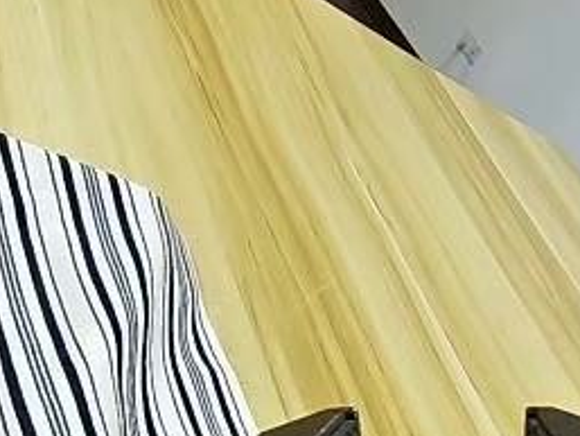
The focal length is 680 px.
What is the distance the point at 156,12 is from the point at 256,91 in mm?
72

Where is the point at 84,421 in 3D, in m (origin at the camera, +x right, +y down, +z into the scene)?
(-0.065, 0.065, 0.230)

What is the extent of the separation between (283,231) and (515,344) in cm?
17.7

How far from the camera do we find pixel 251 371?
292 mm

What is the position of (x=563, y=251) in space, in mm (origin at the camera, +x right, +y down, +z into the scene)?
(257, 25, 632)

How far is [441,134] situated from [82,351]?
483 millimetres

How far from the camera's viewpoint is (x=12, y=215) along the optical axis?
0.945 feet

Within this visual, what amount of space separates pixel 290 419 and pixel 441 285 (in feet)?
0.64

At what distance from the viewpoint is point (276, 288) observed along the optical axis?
0.35 metres

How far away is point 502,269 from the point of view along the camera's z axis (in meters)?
0.52

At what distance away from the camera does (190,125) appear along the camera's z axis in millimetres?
421

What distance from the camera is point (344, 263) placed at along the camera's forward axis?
0.40 meters

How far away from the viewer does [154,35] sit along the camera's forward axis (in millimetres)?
478

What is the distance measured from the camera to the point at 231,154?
42.4 centimetres

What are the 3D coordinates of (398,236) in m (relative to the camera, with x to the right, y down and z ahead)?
(0.071, 0.010, 0.464)

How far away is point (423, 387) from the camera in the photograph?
0.35m

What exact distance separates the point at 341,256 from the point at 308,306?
6.3cm

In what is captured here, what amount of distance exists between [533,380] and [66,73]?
0.31 m
